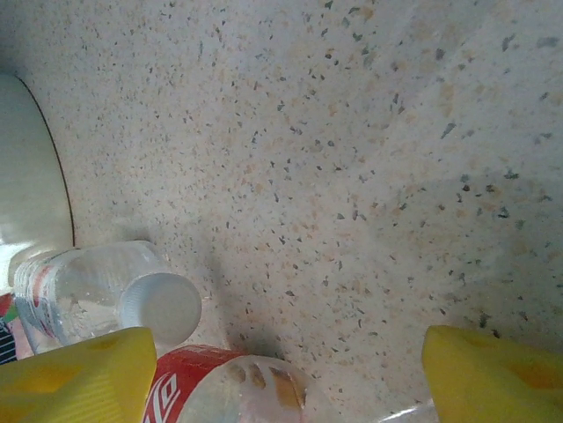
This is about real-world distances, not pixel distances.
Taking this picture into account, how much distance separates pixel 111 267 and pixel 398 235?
0.153 m

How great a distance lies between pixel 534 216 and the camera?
0.077m

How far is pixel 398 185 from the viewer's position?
0.098 metres

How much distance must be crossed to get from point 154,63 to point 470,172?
152 mm

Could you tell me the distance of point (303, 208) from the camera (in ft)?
0.408

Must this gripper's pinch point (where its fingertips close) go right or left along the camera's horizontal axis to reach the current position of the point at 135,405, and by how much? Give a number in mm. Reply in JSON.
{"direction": "left", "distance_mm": 37}

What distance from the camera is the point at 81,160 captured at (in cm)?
27.5

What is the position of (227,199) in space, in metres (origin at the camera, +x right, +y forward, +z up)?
(-0.025, 0.154, 0.007)

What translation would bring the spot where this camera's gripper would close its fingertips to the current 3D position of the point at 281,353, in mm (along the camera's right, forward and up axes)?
(-2, 61, -27)

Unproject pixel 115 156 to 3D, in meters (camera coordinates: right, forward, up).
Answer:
(-0.110, 0.226, 0.039)

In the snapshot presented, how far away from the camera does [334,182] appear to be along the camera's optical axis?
4.43 inches

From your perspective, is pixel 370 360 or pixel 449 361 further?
pixel 370 360

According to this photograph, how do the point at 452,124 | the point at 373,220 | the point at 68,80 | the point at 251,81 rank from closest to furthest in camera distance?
the point at 452,124, the point at 373,220, the point at 251,81, the point at 68,80

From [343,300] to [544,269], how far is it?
61 mm

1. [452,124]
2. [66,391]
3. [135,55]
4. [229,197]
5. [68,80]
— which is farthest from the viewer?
[68,80]

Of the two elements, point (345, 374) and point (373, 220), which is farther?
point (345, 374)

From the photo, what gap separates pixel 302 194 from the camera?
0.405 feet

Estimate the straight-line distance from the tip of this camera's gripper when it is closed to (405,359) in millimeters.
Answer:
43

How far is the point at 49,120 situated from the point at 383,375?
339 millimetres

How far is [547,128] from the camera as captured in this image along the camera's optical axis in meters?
0.072

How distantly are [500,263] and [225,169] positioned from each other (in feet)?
0.351

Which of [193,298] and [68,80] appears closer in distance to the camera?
[193,298]

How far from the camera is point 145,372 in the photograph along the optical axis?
0.289 feet

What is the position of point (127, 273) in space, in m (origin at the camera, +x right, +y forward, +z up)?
(-0.084, 0.185, -0.032)

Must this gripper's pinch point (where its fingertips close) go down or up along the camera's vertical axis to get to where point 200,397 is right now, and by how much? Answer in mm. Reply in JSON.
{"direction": "down", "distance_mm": 23}

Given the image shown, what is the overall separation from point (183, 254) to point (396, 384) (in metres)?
0.128

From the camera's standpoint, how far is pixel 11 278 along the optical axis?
1.044ft
